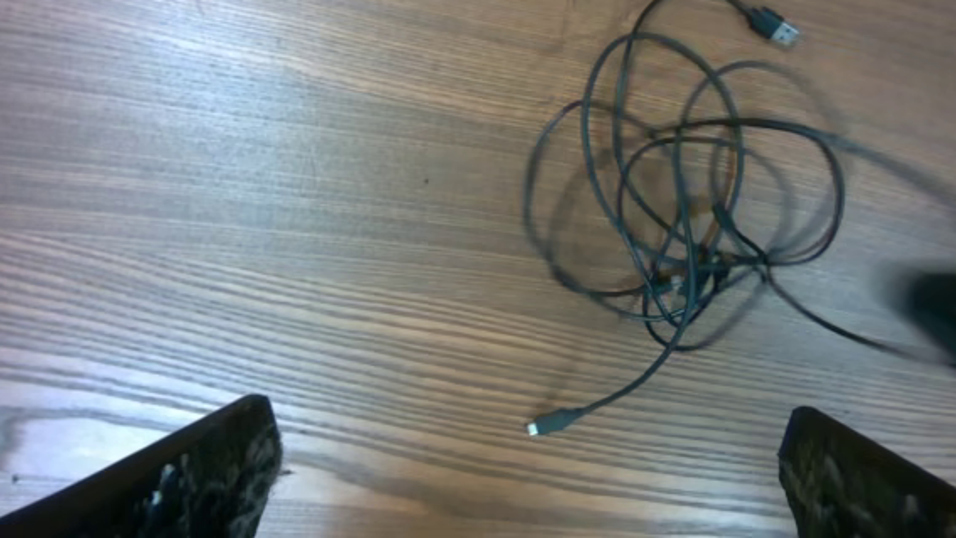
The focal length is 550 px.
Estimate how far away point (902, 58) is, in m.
0.39
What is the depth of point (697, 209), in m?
0.38
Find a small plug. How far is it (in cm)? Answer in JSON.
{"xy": [769, 24], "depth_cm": 36.6}
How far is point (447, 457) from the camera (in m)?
0.37
